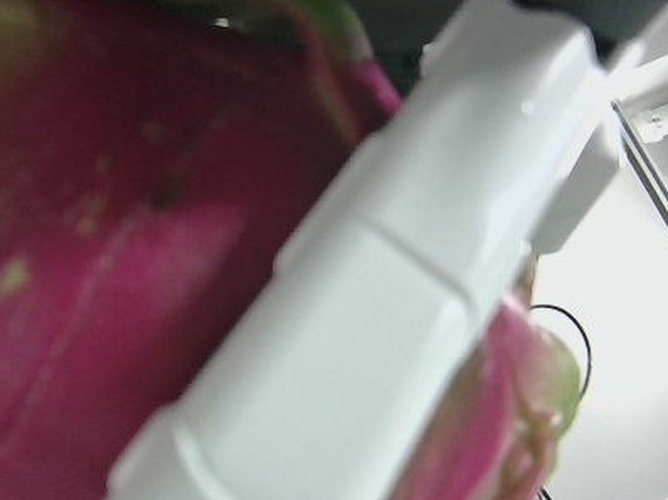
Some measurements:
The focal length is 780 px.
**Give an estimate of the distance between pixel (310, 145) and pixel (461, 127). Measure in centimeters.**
2.1

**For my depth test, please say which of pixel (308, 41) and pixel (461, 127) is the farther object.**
pixel (308, 41)

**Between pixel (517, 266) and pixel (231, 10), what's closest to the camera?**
pixel (517, 266)

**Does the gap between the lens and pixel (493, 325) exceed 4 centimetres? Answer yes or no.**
Yes.

